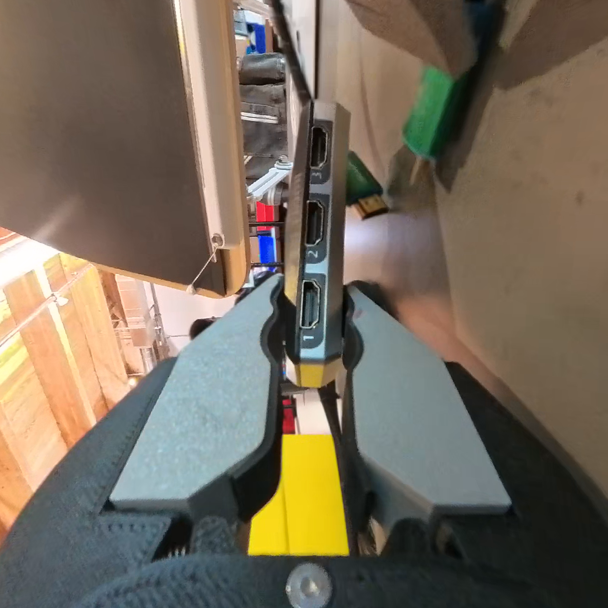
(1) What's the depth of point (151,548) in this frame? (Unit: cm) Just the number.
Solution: 5.6
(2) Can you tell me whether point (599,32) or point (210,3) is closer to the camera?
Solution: point (599,32)
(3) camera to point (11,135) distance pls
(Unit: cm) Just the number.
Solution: 42.6
